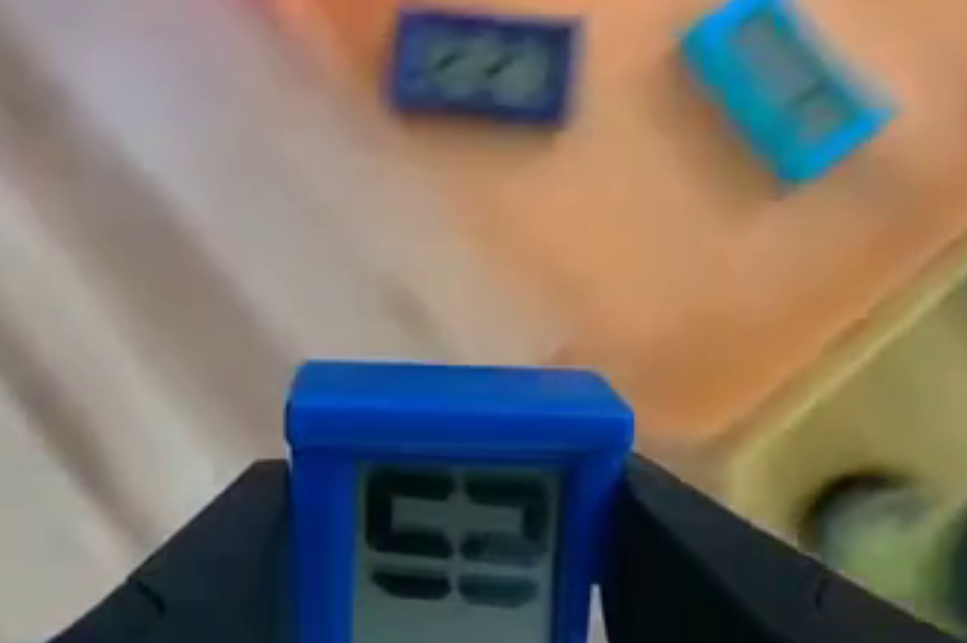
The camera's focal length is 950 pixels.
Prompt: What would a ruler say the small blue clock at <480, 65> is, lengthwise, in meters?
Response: Approximately 0.060 m.

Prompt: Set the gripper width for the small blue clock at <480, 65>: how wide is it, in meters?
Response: Approximately 0.035 m.

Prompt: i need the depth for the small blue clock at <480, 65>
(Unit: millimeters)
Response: Approximately 317 mm.

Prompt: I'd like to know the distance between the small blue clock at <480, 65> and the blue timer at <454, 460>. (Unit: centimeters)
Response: Approximately 24.9 cm.

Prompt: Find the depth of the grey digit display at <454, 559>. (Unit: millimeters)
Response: Approximately 94 mm.

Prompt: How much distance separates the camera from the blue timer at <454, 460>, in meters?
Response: Approximately 0.092 m.

